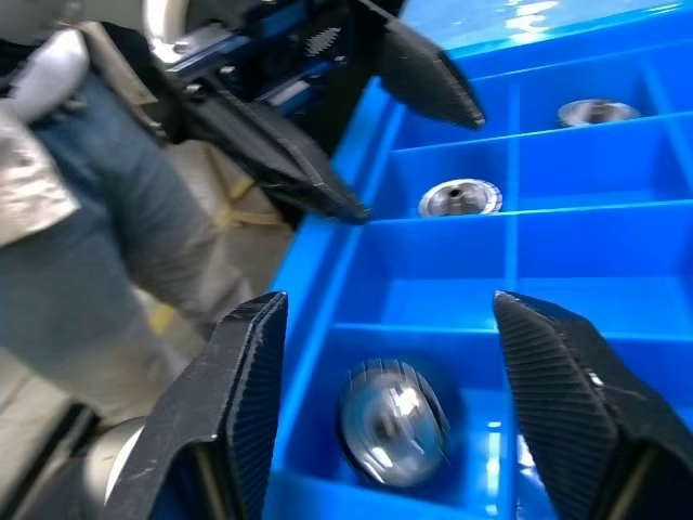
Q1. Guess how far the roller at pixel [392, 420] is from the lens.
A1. ~4.5 inches

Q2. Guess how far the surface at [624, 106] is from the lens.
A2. ~7.3 inches

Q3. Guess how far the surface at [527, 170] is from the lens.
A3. ~7.1 inches

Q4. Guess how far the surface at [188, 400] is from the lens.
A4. ~2.6 inches

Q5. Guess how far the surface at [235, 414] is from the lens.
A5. ~2.5 inches

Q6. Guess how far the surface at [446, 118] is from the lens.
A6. ~6.3 inches

